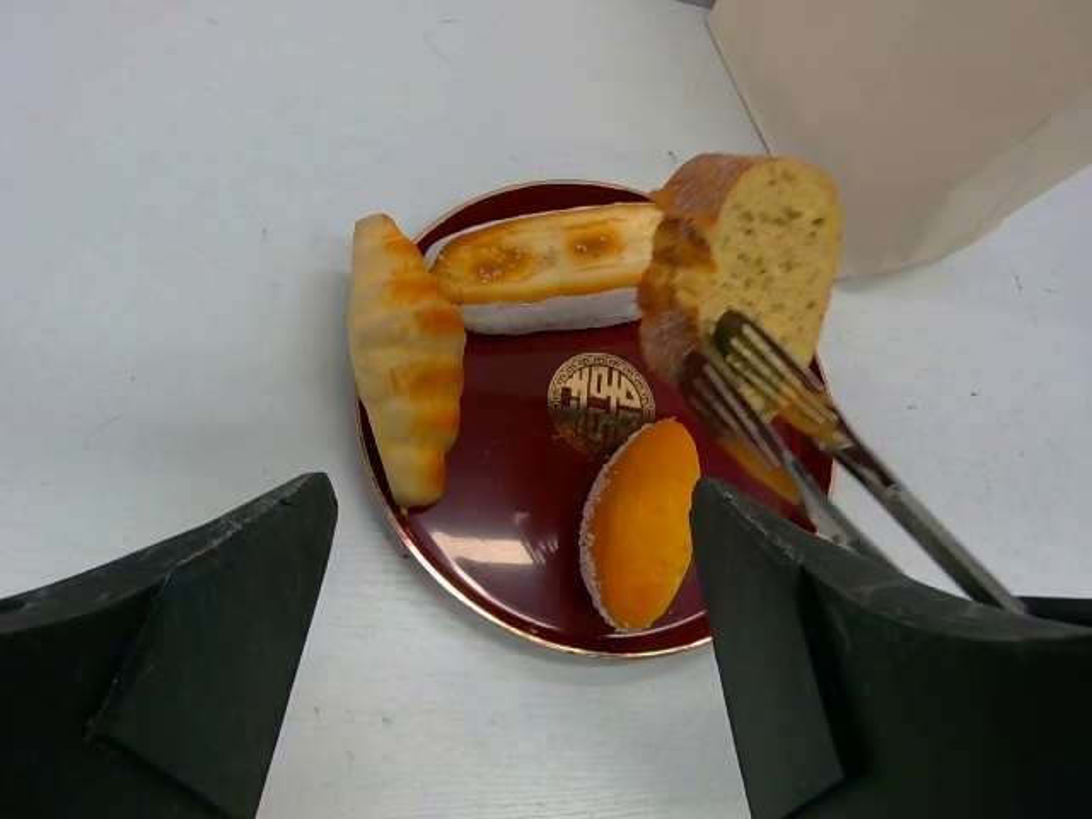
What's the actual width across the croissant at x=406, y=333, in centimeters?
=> 5.5 cm
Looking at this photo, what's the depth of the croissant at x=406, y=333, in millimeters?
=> 322 mm
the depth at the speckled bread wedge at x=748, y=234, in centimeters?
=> 25.5 cm
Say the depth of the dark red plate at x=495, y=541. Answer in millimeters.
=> 376 mm
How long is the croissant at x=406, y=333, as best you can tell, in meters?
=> 0.141 m
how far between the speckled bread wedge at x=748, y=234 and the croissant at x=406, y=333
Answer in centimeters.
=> 16.0 cm
